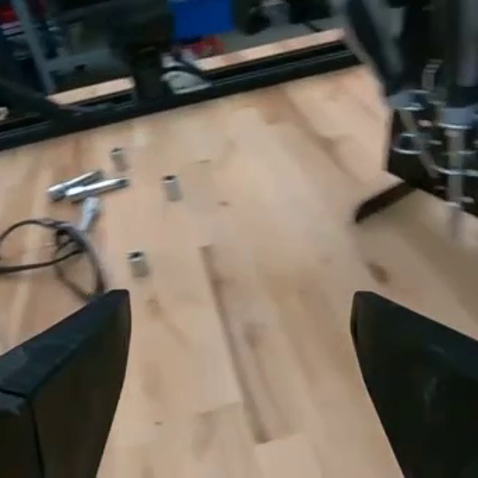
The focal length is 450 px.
Operator question: is the screwdriver near column 358, row 3 to the gripper's left in this view?
No
Forward gap along the tool axis between gripper tips and the screwdriver near column 358, row 3, in inches? Leave out the unit.
9.5
From the hand camera, give the screwdriver near column 358, row 3's vertical offset from the gripper centerline. Use inches. Leave out the unit. Use signs: + is down.
-3.6
